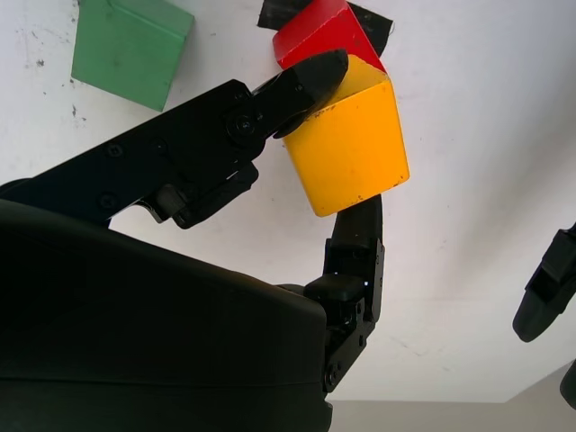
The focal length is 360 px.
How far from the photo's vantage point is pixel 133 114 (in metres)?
0.253

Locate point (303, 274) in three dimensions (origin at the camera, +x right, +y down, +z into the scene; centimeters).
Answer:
(0.9, 6.5, 40.1)

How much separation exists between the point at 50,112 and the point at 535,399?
1.038 meters

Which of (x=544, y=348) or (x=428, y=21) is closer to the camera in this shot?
(x=428, y=21)

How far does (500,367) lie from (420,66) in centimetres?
63.5

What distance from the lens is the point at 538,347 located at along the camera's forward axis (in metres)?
0.620

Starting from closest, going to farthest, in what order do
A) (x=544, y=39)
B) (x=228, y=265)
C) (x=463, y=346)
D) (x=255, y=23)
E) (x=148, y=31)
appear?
(x=148, y=31)
(x=255, y=23)
(x=544, y=39)
(x=228, y=265)
(x=463, y=346)

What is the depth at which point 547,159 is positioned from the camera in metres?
0.328

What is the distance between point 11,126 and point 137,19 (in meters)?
0.149

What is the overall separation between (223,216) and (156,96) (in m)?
0.146

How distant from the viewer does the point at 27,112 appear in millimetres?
243

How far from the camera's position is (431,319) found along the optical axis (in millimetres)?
508

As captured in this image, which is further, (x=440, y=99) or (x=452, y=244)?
(x=452, y=244)

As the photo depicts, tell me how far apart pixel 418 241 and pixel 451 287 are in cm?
11.6

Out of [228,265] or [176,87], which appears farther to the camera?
[228,265]

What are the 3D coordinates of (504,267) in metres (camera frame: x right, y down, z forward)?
(0.261, 0.063, 0.439)

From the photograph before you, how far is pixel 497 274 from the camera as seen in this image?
447 millimetres

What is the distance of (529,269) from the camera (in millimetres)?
446

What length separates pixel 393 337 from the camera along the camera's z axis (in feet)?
1.744

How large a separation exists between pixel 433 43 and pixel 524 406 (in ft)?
2.895

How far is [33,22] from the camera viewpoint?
0.208 m

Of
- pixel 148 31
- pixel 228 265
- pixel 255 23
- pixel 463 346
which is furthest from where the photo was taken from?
pixel 463 346

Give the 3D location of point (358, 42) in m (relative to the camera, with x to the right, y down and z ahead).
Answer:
(0.034, -0.095, 0.191)
